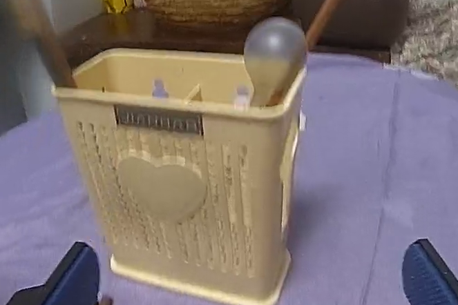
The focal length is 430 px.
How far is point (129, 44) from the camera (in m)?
0.875
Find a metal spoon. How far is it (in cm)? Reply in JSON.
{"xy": [275, 52], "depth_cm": 24.1}
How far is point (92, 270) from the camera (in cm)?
10.6
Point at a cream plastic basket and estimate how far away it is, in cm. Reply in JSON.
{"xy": [186, 174], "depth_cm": 22.8}
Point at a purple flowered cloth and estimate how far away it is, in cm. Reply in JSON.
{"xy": [401, 159], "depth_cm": 42.7}
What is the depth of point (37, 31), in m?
0.220
